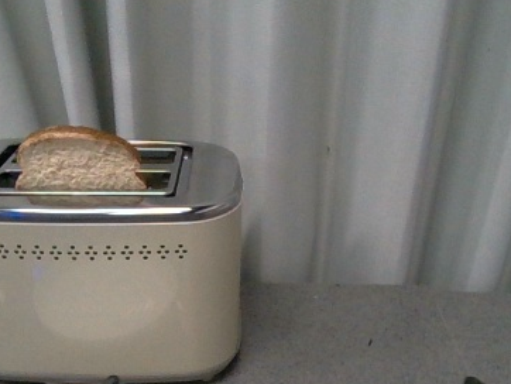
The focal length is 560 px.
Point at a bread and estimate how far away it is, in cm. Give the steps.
Location: (61, 158)
Edge pixels: (17, 158), (139, 158)
Size in pixels = 139 − 17 = 122 px
Physical size ≈ 9.6 cm
Depth = focal length × physical size ÷ size in pixels = 560 × 9.6 ÷ 122 = 44.1 cm
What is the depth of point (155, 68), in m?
0.588
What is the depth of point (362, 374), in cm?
52.6
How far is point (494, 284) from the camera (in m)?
0.676
